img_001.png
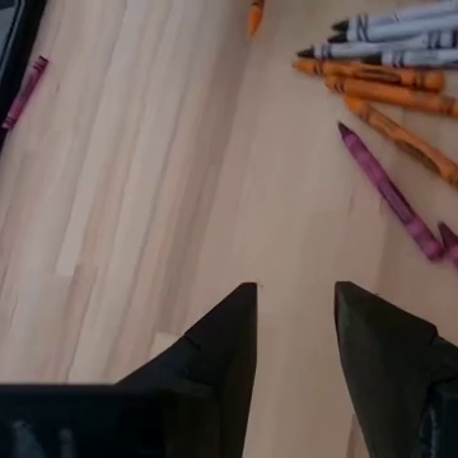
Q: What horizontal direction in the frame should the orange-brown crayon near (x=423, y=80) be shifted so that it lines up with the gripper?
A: Left
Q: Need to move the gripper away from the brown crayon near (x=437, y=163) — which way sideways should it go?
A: Left
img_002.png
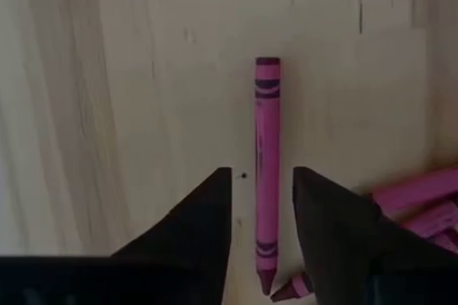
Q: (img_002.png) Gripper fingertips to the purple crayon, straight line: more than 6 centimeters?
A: No
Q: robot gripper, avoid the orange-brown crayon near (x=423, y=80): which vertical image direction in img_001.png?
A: Down
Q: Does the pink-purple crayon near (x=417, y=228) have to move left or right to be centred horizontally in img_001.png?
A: Left
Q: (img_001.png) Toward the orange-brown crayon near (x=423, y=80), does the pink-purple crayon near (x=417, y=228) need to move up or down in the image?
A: Up
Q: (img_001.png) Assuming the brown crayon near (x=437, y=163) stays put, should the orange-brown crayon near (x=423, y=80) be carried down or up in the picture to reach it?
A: Down
